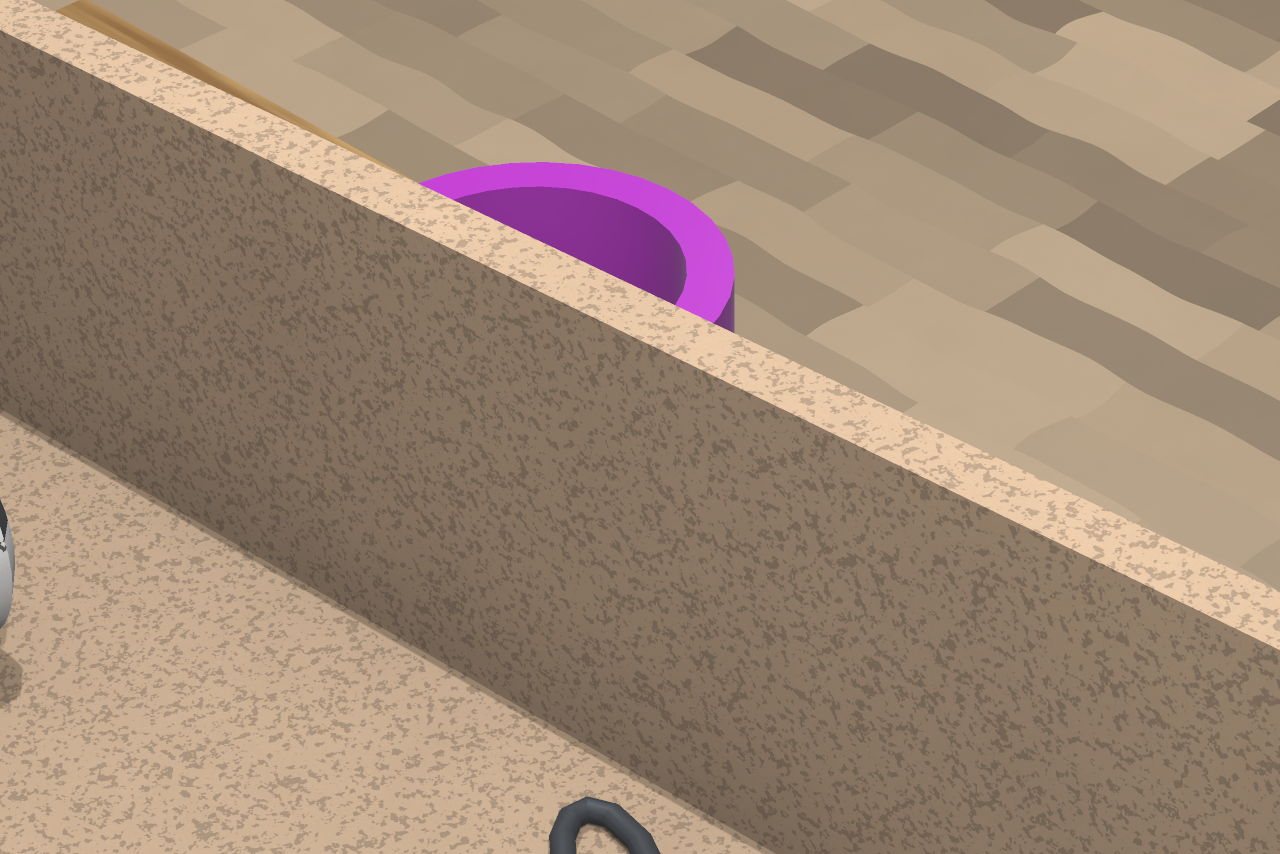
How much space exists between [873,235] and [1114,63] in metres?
0.252

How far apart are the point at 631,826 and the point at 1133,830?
4.88 inches

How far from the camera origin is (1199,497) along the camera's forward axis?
180.6cm

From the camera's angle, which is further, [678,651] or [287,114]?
[287,114]

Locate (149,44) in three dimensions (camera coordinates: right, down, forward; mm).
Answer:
(-144, -112, 1007)

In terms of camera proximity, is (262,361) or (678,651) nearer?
(678,651)

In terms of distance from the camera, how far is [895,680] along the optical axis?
0.670 metres

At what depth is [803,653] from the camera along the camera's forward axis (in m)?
0.686

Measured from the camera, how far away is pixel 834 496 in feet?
2.153

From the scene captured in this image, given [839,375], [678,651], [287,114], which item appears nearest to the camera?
[678,651]

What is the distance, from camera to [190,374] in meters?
0.790

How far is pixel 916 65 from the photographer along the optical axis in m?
2.166

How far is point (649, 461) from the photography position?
2.263 feet

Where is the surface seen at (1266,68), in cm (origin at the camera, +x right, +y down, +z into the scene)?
(39.4, -22.6, 215.6)

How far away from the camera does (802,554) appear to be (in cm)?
67.1

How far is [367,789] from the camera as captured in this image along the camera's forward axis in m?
0.742

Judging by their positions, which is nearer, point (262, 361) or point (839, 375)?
point (262, 361)

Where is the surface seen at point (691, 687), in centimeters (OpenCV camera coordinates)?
(1.1, 5.5, 71.6)

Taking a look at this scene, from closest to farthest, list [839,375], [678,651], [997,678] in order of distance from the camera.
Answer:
[997,678], [678,651], [839,375]

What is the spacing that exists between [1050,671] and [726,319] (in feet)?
0.646

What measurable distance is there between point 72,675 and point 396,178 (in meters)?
0.143

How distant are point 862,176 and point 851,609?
1409 millimetres

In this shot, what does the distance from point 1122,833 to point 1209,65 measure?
61.71 inches
